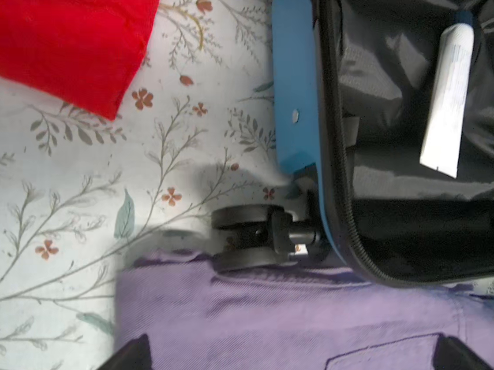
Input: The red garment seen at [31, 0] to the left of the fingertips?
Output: yes
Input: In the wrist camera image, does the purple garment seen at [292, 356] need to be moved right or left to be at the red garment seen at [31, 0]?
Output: left
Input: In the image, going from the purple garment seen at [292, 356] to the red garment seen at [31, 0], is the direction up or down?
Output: up
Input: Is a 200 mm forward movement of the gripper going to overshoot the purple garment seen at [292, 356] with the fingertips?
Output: yes
